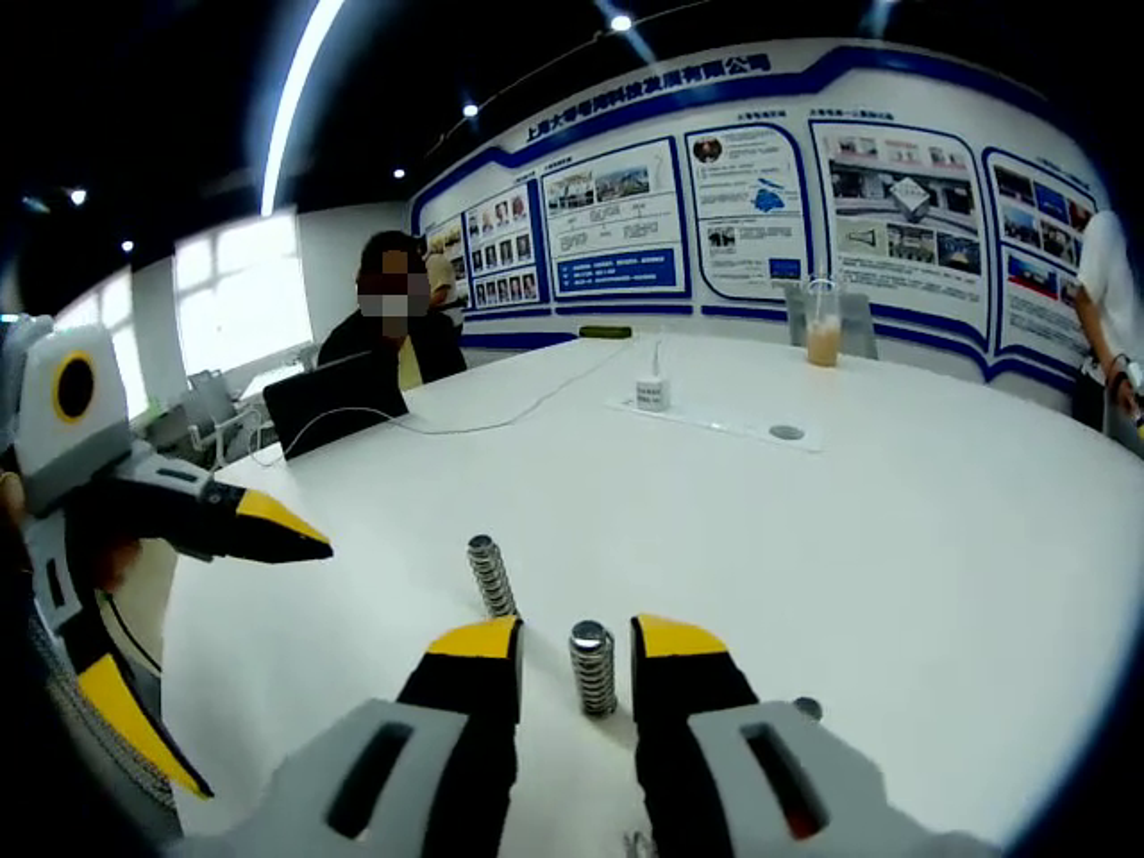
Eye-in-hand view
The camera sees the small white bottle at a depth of 447 millimetres.
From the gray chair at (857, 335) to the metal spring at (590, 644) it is 1700 millimetres.
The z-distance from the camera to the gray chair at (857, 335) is 1224 millimetres.
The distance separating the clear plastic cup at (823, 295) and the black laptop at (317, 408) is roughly 907 millimetres.
